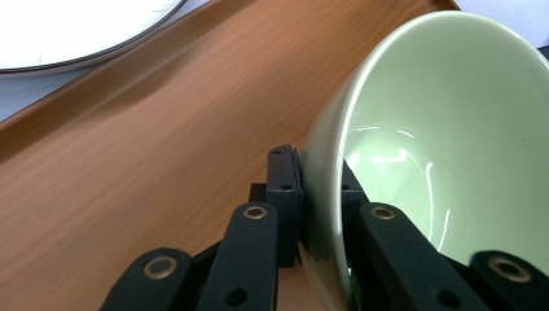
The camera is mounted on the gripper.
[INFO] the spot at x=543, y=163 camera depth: 12.5 centimeters
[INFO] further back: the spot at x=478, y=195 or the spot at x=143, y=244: The spot at x=478, y=195
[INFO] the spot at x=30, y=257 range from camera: 10.7 centimeters
